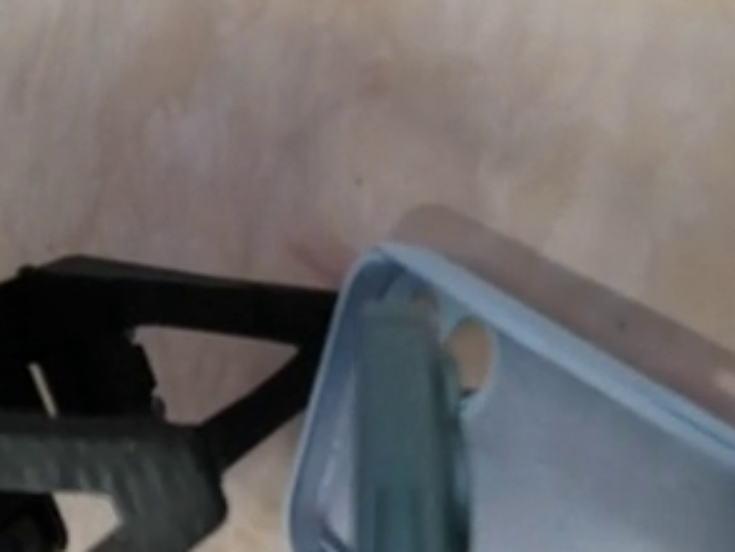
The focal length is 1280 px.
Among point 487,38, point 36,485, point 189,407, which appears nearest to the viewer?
point 36,485

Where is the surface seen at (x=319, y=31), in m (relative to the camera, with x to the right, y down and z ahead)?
(-0.012, -0.060, 0.314)

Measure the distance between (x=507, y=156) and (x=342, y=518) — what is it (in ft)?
0.29

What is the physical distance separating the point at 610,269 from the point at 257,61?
147 mm

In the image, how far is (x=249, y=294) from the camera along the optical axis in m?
0.28

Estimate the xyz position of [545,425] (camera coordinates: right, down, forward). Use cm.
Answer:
(3.2, 2.7, 22.7)

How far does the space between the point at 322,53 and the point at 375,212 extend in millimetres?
51

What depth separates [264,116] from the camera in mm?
330

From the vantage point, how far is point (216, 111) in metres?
0.35

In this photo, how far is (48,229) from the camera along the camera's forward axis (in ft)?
1.46

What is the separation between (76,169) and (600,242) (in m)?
0.25

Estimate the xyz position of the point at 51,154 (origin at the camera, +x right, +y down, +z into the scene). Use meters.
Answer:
(-0.113, -0.044, 0.453)

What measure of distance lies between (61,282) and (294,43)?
86mm

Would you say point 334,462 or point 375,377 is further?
point 334,462

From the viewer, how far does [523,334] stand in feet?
0.76

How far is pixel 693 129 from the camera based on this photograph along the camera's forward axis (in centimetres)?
21.2

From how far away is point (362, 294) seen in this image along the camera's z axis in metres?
0.27

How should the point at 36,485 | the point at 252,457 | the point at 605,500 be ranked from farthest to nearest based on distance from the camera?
the point at 252,457 → the point at 605,500 → the point at 36,485

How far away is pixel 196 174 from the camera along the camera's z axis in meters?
0.36

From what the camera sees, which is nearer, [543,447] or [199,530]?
[199,530]

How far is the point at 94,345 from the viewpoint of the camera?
0.29m

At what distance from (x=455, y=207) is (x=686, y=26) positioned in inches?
2.55

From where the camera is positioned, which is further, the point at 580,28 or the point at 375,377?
the point at 580,28
